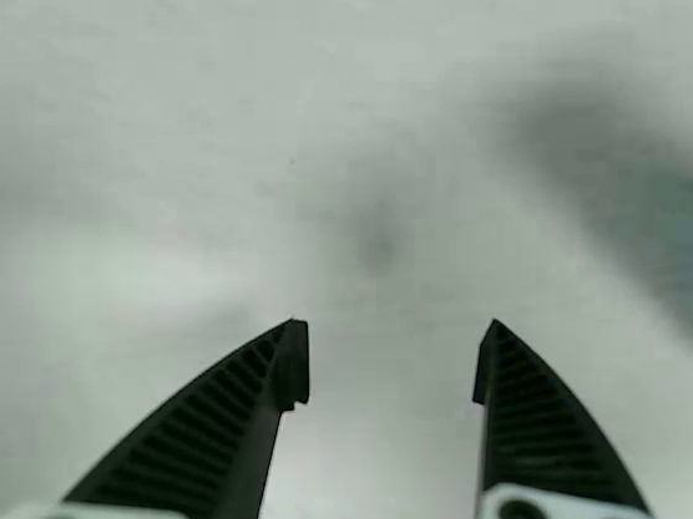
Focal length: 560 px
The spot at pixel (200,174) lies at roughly 5 inches from the camera.
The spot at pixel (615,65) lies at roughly 5 inches from the camera.
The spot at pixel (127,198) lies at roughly 5 inches from the camera.
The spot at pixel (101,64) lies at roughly 5 inches from the camera.
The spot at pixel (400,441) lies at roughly 7 inches from the camera.
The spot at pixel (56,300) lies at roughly 6 inches from the camera.
